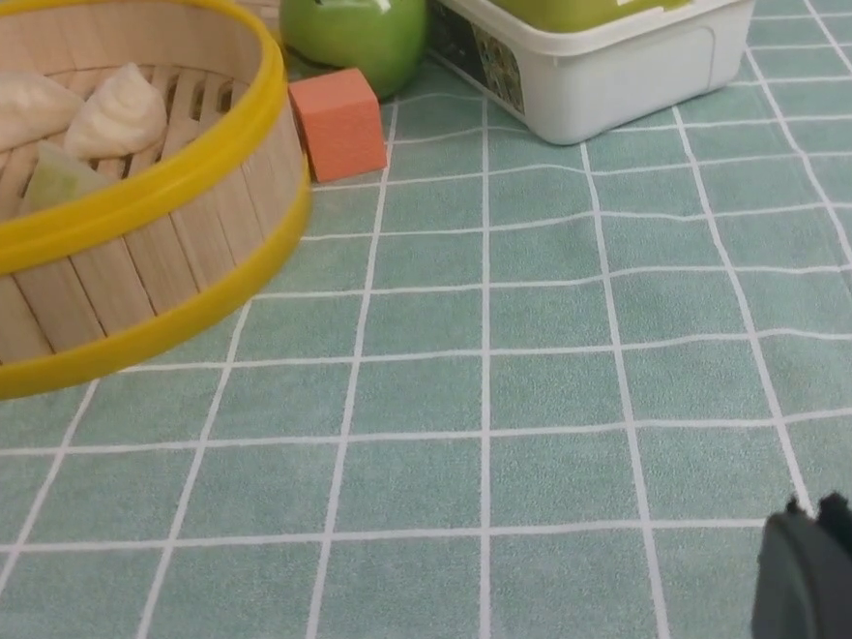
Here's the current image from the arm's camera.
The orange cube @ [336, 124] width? Best guess: 3.6 cm.
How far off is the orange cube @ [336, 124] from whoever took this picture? It's 39.9 cm away.
